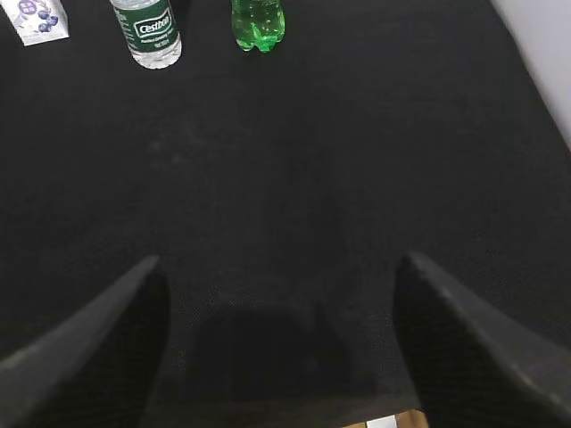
- sensor-to-ruler distance: not found
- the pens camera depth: no pens visible
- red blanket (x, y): no red blanket in view
